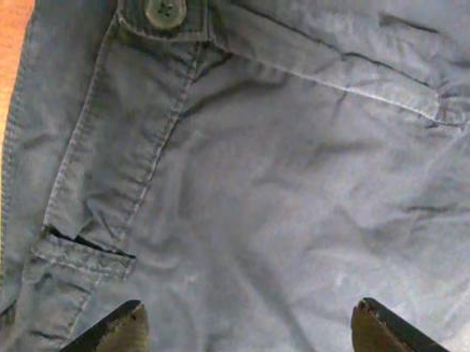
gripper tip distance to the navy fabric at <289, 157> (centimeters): 11.2
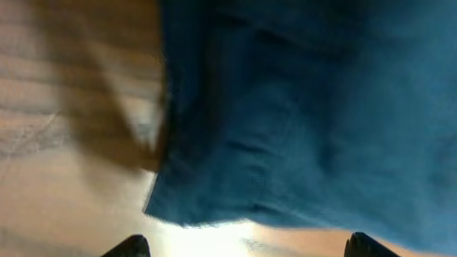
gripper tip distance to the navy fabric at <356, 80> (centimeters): 7.1
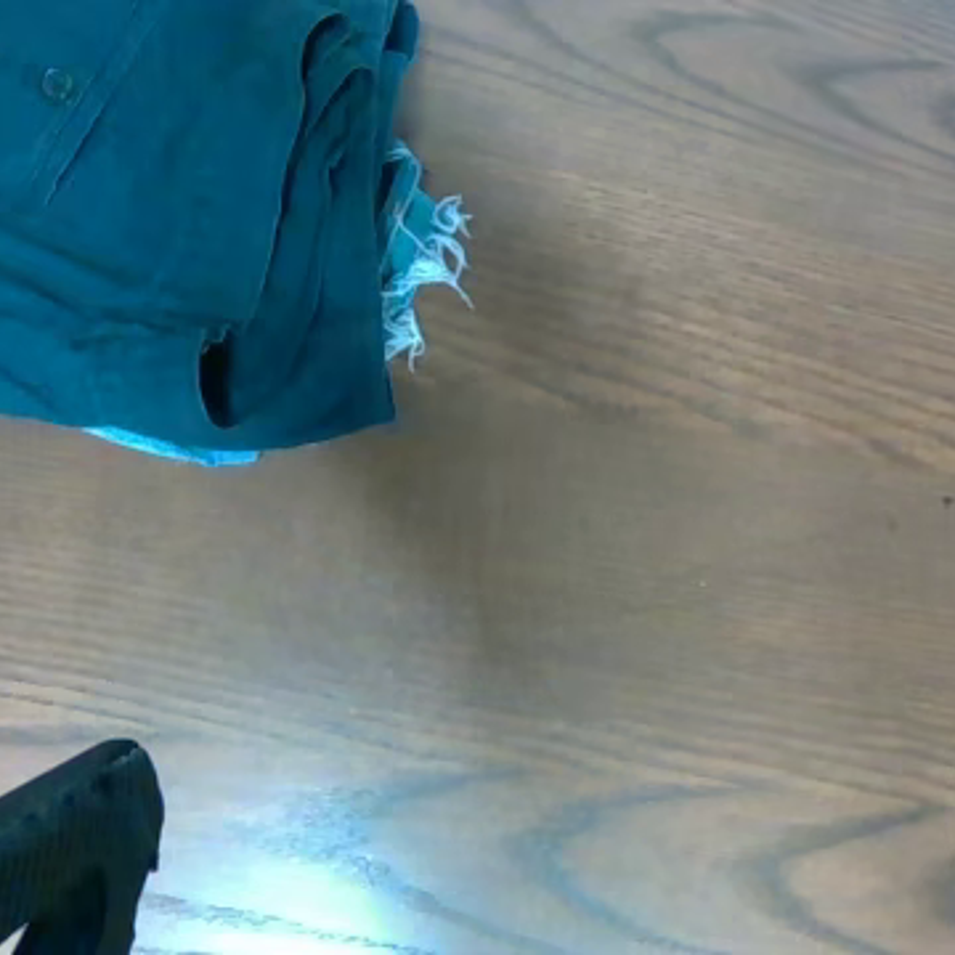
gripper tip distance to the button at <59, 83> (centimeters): 40.7
